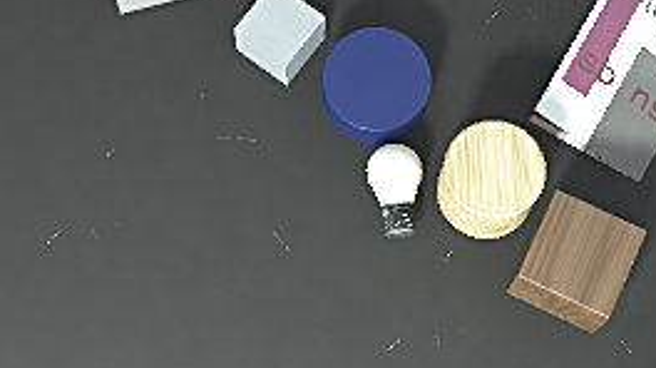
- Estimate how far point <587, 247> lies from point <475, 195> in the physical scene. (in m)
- Roughly 0.053 meters.
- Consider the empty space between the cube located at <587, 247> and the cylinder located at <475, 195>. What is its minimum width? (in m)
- Roughly 0.006 meters.
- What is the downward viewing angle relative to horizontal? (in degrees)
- Roughly 76°.
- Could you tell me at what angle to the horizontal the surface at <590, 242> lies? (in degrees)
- Roughly 0°.
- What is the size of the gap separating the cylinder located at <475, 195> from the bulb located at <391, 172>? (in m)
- Roughly 0.008 meters.
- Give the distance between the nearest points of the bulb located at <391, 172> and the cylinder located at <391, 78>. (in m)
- Roughly 0.004 meters.
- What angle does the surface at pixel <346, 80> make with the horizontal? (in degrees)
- Roughly 0°.
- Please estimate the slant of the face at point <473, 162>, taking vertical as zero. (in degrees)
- Roughly 90°.
